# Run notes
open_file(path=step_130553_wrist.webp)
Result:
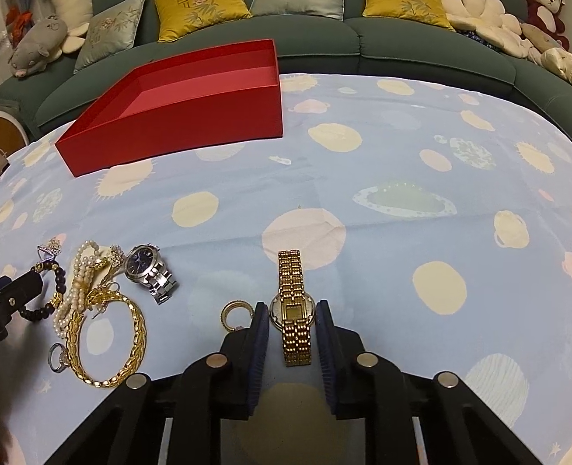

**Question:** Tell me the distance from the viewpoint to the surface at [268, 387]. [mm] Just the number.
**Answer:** 106

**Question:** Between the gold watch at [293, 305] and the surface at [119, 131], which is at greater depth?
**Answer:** surface at [119, 131]

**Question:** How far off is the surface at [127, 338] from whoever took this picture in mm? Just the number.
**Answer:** 122

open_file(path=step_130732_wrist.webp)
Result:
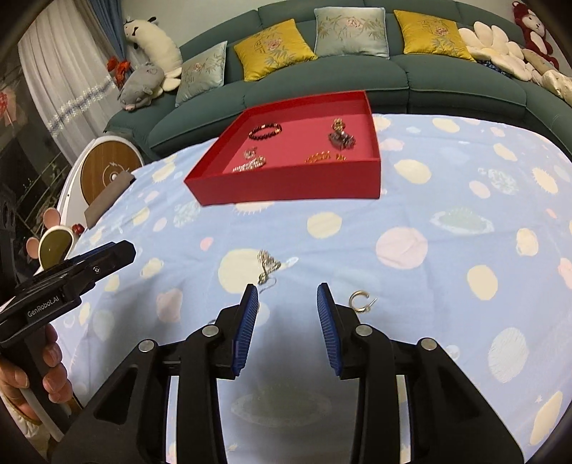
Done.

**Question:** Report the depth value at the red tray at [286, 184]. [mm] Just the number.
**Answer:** 234

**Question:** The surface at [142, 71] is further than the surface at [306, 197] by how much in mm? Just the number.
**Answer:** 696

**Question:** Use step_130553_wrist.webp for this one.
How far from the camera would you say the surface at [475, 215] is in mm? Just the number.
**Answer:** 159

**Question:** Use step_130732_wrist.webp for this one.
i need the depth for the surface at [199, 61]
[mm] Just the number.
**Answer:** 1050

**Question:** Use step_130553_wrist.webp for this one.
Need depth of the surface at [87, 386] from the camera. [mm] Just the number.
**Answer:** 103

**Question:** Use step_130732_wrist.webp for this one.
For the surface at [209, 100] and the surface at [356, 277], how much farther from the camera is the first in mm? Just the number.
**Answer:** 792

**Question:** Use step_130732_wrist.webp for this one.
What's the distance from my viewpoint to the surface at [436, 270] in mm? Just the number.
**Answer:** 150

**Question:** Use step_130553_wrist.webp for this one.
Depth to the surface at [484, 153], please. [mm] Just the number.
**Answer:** 209

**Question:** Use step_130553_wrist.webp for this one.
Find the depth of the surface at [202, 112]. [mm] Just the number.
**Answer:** 203

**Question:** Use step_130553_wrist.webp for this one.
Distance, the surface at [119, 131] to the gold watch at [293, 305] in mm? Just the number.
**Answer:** 219

